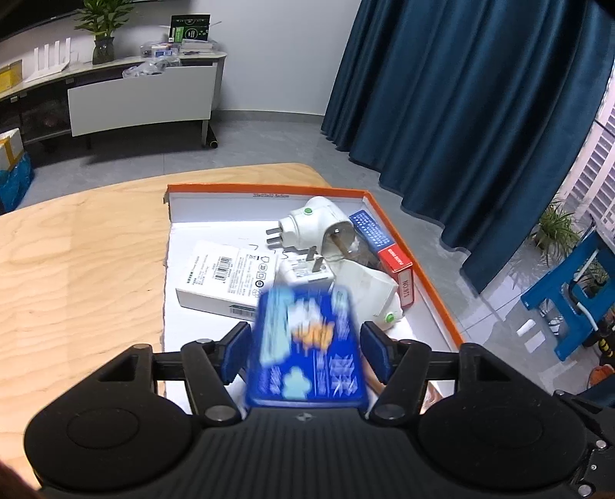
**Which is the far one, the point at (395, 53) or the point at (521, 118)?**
The point at (395, 53).

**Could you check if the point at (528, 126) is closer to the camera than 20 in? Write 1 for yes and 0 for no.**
0

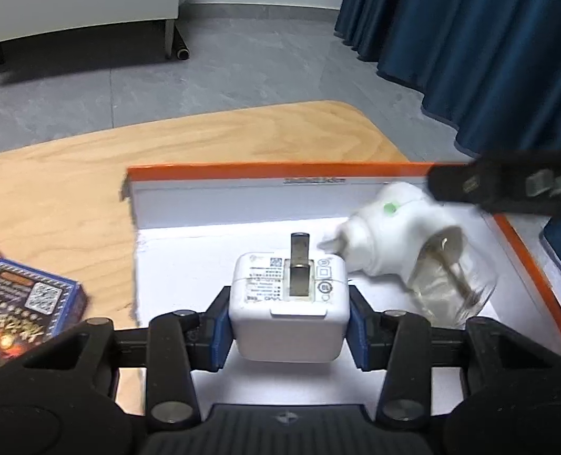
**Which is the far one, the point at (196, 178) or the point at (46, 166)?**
The point at (46, 166).

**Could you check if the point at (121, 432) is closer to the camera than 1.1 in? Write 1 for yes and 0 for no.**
0

